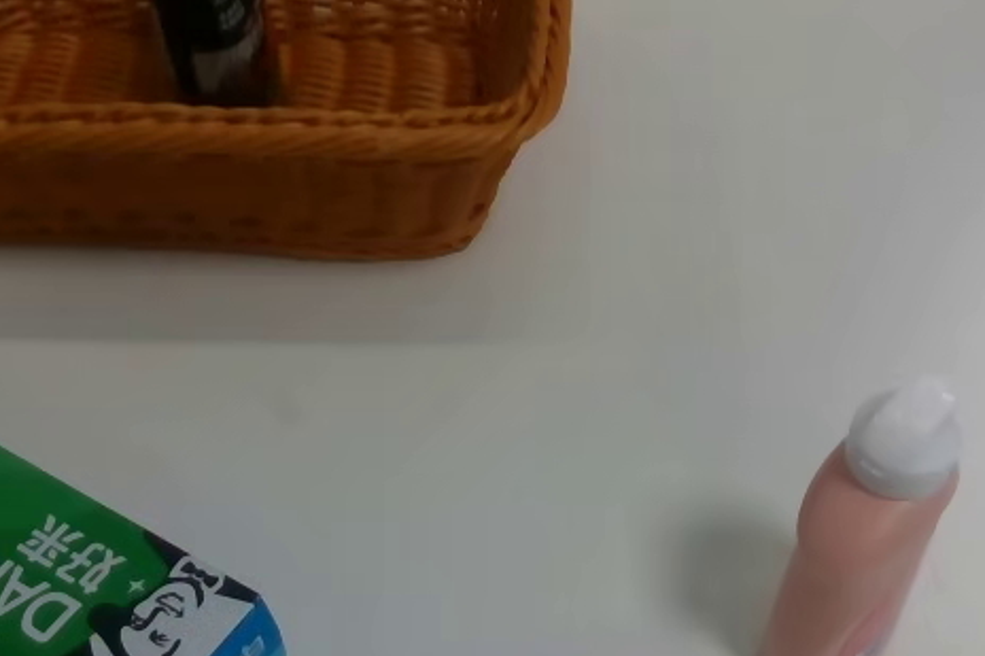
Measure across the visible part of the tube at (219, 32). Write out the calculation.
Physical size ≈ 3.8 cm
Edge pixels: (167, 38), (264, 27)
Size in the image = √((264 − 167)² + (38 − 27)²) = 98 px
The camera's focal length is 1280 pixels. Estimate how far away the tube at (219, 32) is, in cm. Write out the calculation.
Distance from the camera = focal length × physical size ÷ size in the image = 1280 × 3.8 ÷ 98 = 49.6 cm
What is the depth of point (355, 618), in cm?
41.7
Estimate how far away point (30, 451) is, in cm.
45.7
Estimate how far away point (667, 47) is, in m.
0.590
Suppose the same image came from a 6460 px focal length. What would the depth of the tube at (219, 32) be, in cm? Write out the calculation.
Distance from the camera = focal length × physical size ÷ size in the image = 6460 × 3.8 ÷ 98 = 250.5 cm
